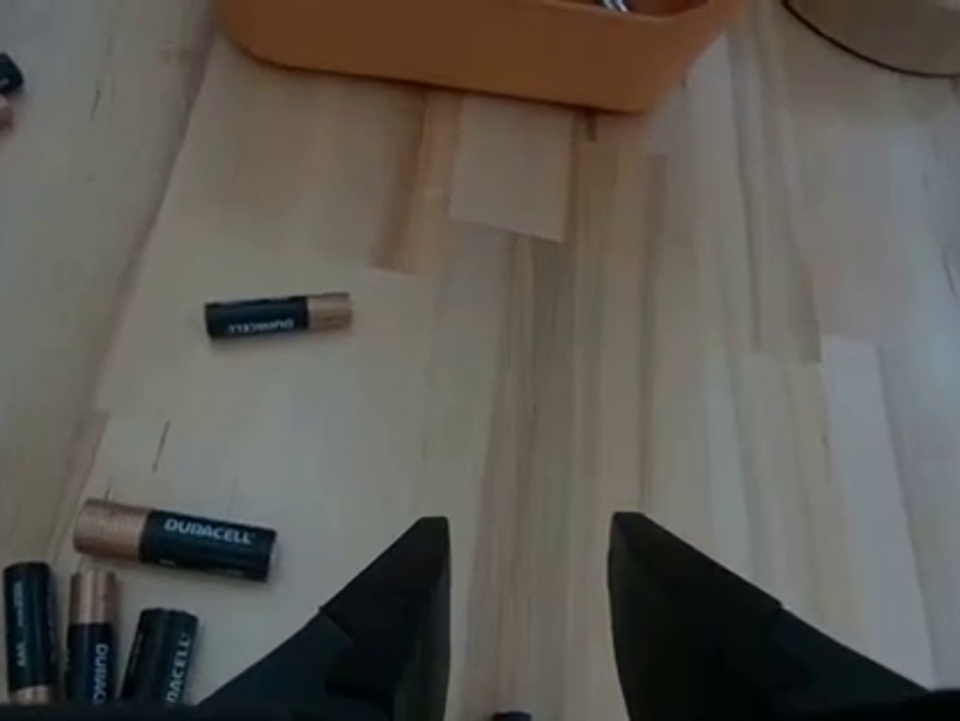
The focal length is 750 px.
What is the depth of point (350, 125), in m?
0.266
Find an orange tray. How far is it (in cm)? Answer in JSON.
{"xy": [550, 49], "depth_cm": 25.4}
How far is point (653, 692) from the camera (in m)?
0.083
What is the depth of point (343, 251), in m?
0.244
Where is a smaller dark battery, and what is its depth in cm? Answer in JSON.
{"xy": [161, 657], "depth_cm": 17.5}
